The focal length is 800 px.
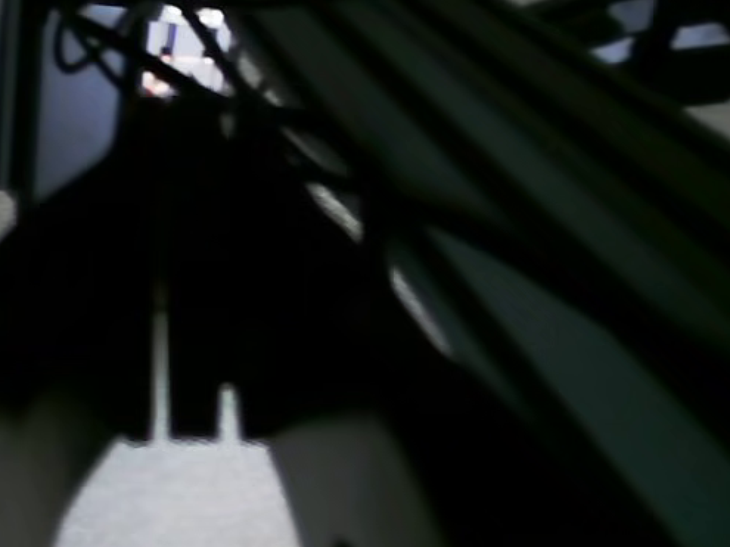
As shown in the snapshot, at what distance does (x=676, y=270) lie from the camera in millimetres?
163

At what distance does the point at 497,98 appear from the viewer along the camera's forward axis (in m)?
0.212

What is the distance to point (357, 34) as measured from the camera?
261 millimetres

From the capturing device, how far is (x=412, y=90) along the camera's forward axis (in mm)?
233

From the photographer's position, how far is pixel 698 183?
0.619 feet

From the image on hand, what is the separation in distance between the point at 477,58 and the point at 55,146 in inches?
16.77

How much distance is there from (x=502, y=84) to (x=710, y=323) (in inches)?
3.48

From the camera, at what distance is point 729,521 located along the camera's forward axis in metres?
0.148

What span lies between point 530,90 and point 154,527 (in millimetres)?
898

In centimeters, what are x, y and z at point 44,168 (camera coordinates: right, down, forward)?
(-24.2, -7.9, 57.2)

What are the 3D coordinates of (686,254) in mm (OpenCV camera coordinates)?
(59, -4, 168)

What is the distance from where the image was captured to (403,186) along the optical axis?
9.06 inches

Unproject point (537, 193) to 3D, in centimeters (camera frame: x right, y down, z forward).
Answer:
(3.7, -1.8, 19.0)

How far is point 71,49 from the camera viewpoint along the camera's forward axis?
518mm

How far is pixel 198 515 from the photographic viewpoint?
3.268 feet
